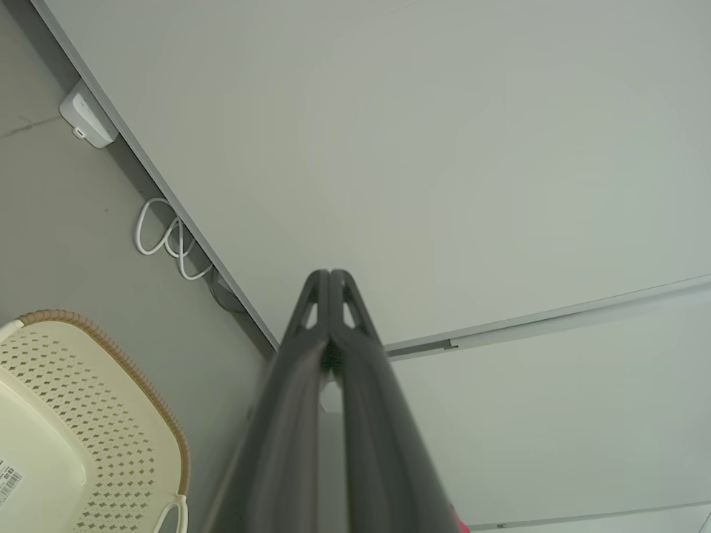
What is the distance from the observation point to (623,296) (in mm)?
785

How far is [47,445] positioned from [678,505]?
1.821m

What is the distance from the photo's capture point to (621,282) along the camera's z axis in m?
0.769

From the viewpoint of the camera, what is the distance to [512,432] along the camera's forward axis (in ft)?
3.626

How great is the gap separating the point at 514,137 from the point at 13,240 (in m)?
0.755

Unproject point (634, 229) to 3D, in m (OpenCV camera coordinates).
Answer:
(0.526, -0.070, 0.694)

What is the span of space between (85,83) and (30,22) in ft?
0.403

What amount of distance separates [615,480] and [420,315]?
3.390ft

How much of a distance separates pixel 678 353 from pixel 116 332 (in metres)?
1.202

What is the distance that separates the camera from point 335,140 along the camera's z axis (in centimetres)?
60.6

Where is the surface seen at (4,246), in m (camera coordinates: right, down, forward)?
(-0.459, -0.025, 0.436)

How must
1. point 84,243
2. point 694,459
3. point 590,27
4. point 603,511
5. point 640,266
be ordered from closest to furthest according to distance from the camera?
point 590,27
point 84,243
point 640,266
point 694,459
point 603,511

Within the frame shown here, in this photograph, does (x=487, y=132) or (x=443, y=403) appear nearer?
(x=487, y=132)

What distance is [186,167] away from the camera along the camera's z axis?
64.1 centimetres

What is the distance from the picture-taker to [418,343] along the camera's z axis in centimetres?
90.4

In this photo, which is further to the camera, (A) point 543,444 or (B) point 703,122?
(A) point 543,444

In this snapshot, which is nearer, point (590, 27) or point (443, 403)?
point (590, 27)

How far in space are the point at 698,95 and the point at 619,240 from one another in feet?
0.880

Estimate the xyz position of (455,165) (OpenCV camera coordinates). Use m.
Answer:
(0.172, -0.175, 0.628)

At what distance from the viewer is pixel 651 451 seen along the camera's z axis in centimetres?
113.0

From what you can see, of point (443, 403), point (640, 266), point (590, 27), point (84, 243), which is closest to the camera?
point (590, 27)

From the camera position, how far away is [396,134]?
598 millimetres

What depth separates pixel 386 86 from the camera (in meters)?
0.553
